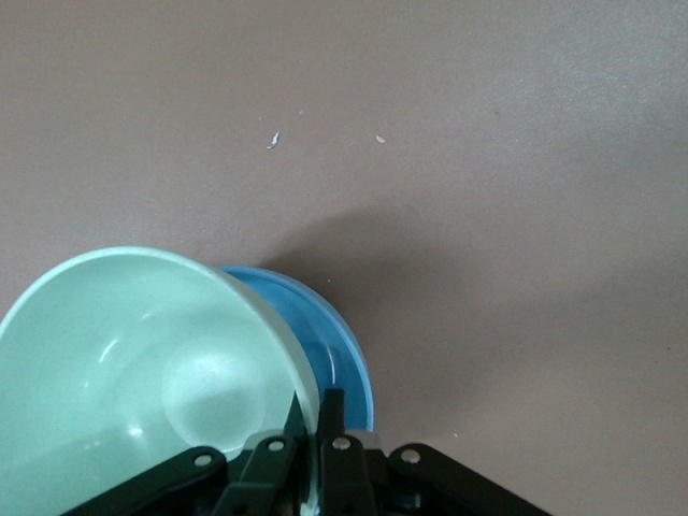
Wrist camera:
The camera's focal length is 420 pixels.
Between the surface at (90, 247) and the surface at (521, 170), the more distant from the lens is the surface at (90, 247).
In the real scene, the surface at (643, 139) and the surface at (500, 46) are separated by 8.1 centimeters, point to point.
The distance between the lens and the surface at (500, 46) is 20.0 centimeters.
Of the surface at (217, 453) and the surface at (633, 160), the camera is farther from the surface at (633, 160).
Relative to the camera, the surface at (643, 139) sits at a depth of 19.5 centimeters.
